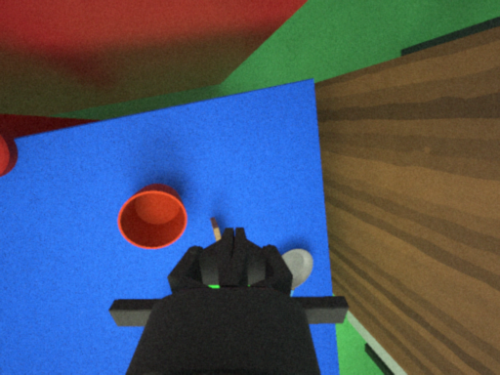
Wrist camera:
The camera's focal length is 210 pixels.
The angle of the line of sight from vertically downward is 25 degrees.
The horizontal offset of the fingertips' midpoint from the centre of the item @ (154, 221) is 10 centimetres.
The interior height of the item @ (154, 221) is 7 centimetres.
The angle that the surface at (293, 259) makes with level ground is 0 degrees.
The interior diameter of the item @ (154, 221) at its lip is 9 centimetres.
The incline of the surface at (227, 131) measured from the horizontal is 0 degrees.
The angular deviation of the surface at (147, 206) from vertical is 90 degrees.
